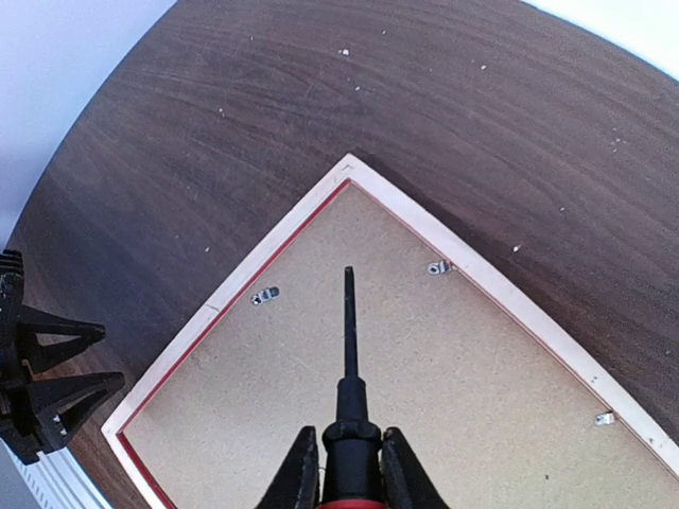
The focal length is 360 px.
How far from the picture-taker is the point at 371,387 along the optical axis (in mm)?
232

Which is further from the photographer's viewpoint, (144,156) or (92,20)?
(92,20)

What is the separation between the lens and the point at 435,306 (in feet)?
0.783

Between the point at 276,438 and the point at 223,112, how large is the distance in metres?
0.308

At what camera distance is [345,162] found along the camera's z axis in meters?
0.274

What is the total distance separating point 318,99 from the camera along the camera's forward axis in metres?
0.319

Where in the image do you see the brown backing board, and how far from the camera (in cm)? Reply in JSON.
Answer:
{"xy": [424, 371], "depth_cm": 22.8}

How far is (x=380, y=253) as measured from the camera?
0.256m

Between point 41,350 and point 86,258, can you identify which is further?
point 86,258

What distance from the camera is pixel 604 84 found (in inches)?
10.49

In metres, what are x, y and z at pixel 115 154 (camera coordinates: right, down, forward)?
(-0.278, -0.119, 0.364)

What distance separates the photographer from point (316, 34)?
34.6 cm

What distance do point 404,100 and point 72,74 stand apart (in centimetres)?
48.4

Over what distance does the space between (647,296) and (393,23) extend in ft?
1.174

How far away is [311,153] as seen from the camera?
303mm

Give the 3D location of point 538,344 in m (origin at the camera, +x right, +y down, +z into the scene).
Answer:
(0.133, 0.063, 0.217)

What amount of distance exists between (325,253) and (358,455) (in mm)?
196

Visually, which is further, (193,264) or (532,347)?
(193,264)
